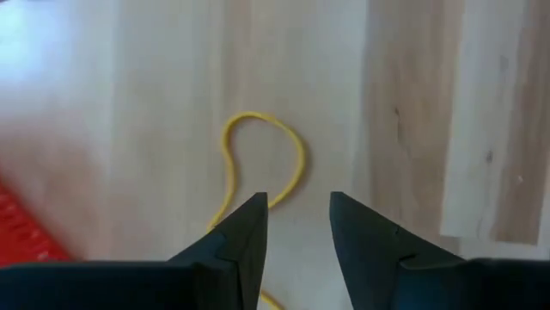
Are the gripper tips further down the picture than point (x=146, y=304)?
No
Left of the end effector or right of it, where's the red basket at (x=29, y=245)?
Left
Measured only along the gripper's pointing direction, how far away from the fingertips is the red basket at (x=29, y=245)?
3 centimetres
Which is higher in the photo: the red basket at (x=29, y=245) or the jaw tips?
The jaw tips
